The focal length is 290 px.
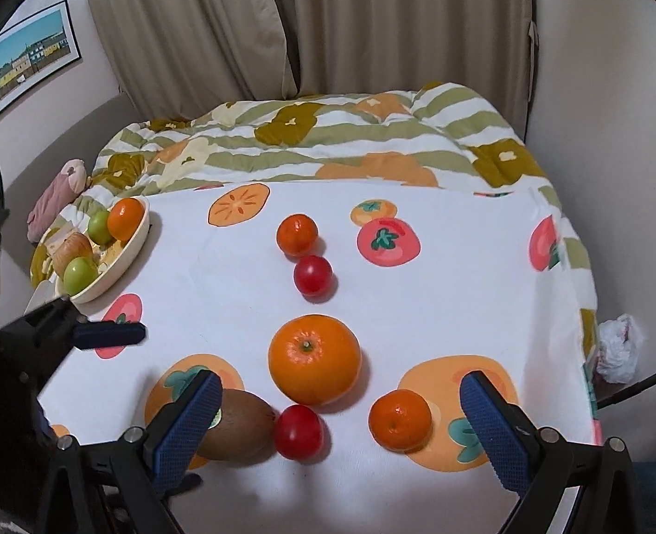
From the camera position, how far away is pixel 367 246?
0.258m

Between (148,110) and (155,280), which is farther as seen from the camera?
(148,110)

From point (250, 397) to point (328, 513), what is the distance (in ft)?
0.293

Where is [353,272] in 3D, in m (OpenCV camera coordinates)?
(0.021, 0.005, 0.241)

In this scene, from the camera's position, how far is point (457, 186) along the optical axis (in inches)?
22.10

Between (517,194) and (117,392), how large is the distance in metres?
0.461

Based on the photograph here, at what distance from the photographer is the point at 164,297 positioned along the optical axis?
0.854 ft

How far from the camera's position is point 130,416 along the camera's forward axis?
0.582ft

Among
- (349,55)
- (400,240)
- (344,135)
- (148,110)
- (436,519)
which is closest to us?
(436,519)

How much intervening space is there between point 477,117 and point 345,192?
726 mm

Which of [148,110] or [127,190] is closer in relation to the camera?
[127,190]

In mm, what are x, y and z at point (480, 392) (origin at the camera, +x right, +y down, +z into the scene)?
(55, 44, 84)

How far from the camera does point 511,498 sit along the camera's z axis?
103 mm

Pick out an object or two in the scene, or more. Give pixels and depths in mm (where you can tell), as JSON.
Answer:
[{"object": "kiwi", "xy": [238, 433], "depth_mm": 135}, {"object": "striped floral quilt", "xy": [337, 138], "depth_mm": 746}, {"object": "orange tomato", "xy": [296, 234], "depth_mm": 242}, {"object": "crumpled white bag", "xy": [620, 347]}, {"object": "cream bowl", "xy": [126, 254], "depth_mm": 280}, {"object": "cloth", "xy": [429, 300], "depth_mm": 211}]

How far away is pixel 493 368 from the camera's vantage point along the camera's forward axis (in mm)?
164

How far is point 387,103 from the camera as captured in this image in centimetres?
92.5

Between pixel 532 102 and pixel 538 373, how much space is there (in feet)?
4.219

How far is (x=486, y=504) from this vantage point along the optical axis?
10.6 cm
